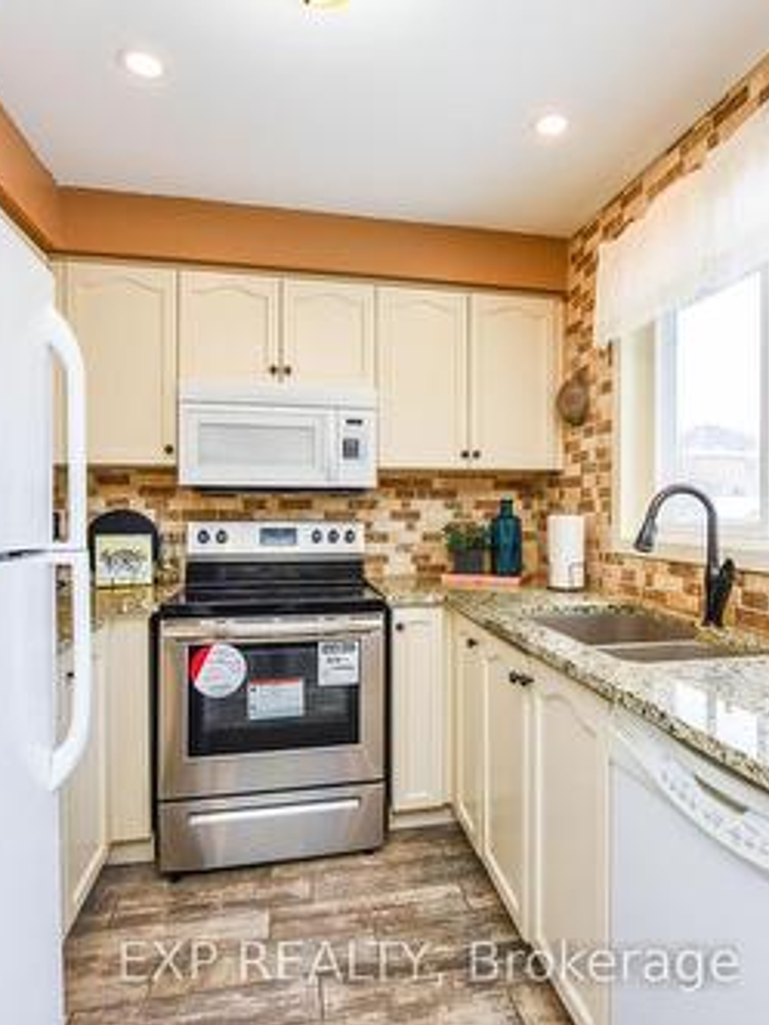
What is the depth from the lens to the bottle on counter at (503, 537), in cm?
290.6
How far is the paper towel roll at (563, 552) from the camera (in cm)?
259.5
